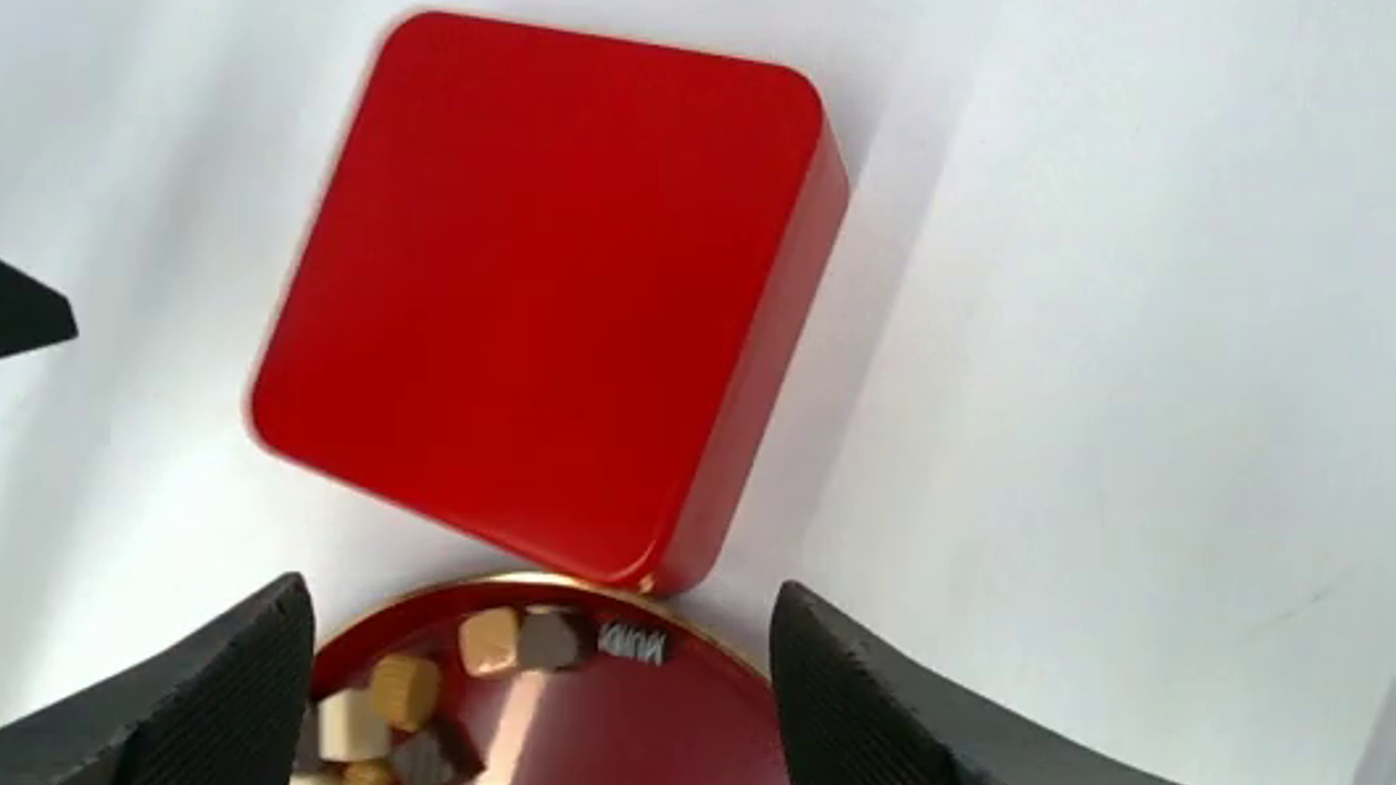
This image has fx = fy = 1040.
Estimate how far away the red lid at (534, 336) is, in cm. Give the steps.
Physical size ≈ 17.5 cm
Edge pixels: (463, 528), (642, 46)
Apparent size = sqrt((642 - 463)^2 + (528 - 46)^2) = 514 px
Distance from the camera = focal length * physical size / apparent size = 1040 * 17.5 / 514 = 35.4 cm
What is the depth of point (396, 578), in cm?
43.5
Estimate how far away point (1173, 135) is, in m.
0.342
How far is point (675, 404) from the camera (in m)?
0.329
